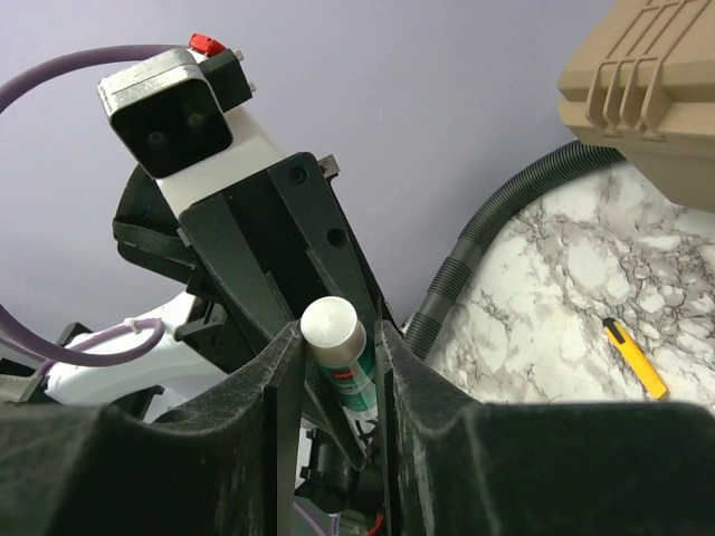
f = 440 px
the glue stick left-right offset ... 3 mm left
